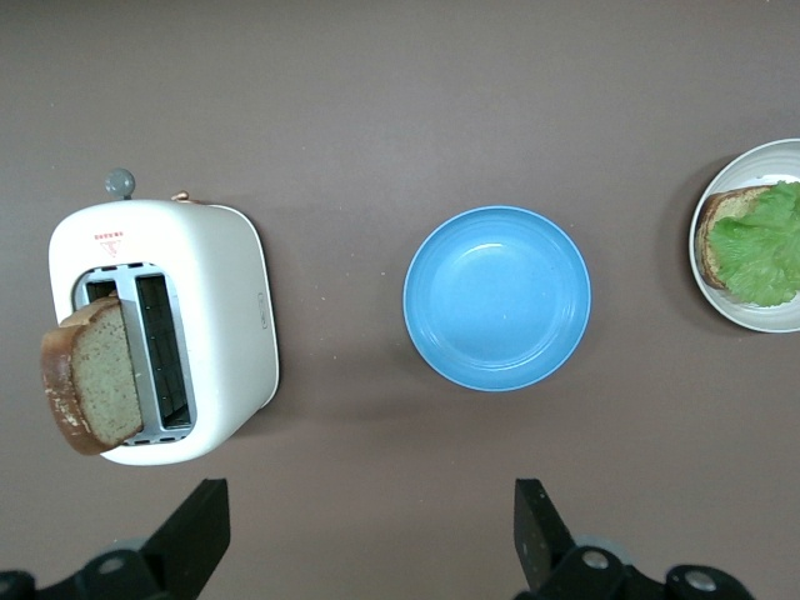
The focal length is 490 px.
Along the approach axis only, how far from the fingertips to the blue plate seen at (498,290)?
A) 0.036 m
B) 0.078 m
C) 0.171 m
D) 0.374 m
D
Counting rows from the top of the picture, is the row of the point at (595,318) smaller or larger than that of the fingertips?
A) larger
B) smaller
B
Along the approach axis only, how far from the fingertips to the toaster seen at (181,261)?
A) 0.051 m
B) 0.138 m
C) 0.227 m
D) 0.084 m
C
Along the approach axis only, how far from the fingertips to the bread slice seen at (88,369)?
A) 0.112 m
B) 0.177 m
B
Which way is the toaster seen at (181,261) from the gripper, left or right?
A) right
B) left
B
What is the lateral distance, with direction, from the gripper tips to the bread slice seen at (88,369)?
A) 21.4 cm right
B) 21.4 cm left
B
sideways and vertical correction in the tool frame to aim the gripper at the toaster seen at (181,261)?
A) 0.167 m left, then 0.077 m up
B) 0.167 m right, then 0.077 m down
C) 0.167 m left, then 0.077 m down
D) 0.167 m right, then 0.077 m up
A
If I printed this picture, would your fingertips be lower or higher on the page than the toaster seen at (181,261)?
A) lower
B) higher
A
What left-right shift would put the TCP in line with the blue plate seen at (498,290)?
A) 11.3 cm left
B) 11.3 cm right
B
